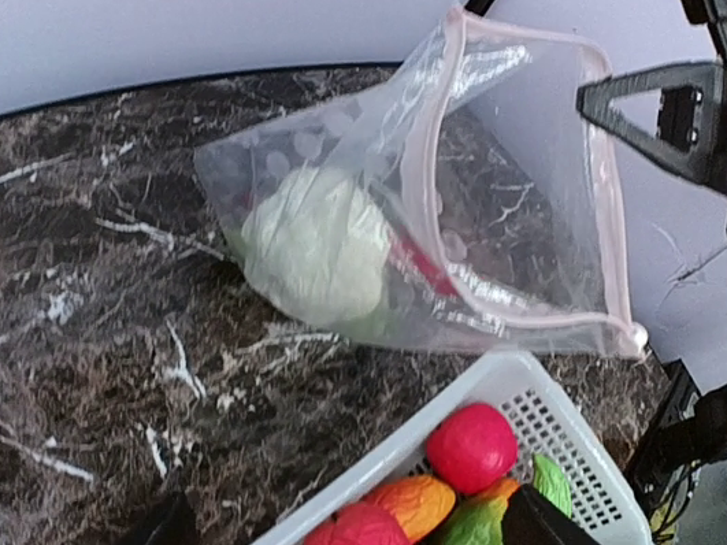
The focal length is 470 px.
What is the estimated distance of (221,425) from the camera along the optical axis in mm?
345

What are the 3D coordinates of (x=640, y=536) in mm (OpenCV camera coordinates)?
(255, 239, 331)

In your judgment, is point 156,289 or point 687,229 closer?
point 156,289

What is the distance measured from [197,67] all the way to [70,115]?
0.617 ft

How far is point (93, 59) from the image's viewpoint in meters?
0.436

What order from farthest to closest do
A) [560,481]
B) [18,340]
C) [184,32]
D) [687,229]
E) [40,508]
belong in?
[687,229]
[184,32]
[560,481]
[18,340]
[40,508]

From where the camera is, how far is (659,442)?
536 mm

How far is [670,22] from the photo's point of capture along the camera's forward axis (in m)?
0.542

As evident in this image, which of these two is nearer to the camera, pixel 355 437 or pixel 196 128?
pixel 355 437

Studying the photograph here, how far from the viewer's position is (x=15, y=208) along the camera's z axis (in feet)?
1.141

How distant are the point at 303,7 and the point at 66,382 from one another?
0.540 m

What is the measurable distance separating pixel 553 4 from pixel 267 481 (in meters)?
0.808

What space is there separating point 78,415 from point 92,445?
26mm

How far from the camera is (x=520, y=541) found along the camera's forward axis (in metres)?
0.086

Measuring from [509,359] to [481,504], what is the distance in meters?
0.122

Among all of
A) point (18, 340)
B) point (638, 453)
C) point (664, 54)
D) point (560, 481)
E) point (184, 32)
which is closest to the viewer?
point (18, 340)

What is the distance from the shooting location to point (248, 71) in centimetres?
60.5

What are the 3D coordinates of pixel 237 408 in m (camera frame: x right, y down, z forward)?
(-0.101, 0.110, 0.358)

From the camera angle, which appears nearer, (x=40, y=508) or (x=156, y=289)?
(x=40, y=508)

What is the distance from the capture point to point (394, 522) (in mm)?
256

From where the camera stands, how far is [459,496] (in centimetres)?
36.4

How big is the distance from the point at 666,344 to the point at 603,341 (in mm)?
656

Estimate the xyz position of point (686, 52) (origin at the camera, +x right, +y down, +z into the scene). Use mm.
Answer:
(495, -329, 542)
